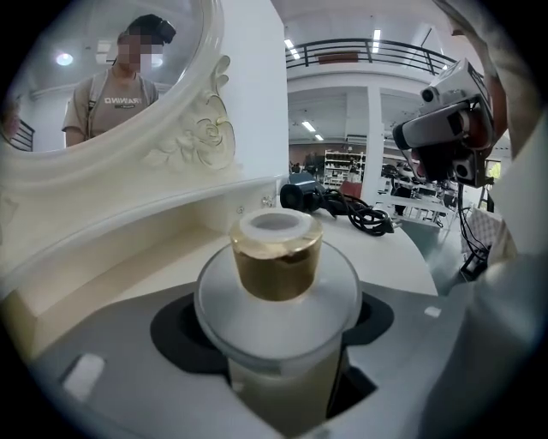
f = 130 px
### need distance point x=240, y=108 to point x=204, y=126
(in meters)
roughly 0.19 m

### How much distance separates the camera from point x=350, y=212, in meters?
Around 0.23 m.

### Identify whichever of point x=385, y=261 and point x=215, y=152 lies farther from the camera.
The farther one is point x=215, y=152.

